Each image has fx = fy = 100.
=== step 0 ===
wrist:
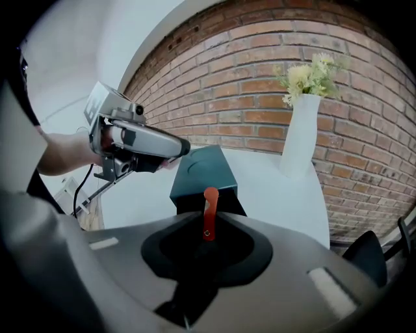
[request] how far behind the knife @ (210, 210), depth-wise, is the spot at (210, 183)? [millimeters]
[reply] 111 millimeters
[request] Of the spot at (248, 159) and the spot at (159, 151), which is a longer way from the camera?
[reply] The spot at (248, 159)
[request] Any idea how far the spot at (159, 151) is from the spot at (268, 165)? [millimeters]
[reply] 364 millimeters
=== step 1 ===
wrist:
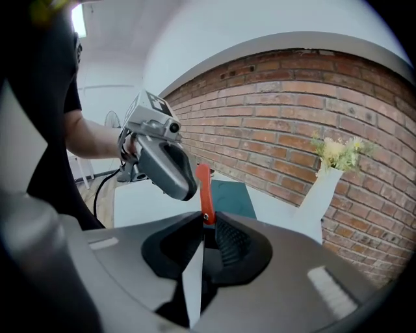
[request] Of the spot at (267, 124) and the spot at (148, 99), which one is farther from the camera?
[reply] The spot at (267, 124)
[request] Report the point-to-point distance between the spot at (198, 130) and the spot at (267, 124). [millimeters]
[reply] 514 millimeters
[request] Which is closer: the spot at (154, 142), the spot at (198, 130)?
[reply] The spot at (154, 142)
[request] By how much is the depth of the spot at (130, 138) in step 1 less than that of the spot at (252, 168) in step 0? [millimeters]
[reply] 211 millimeters
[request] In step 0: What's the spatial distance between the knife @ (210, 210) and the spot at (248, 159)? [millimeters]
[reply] 345 millimeters
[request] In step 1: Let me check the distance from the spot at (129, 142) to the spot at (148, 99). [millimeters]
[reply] 80 millimeters
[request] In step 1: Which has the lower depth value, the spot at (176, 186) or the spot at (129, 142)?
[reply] The spot at (176, 186)
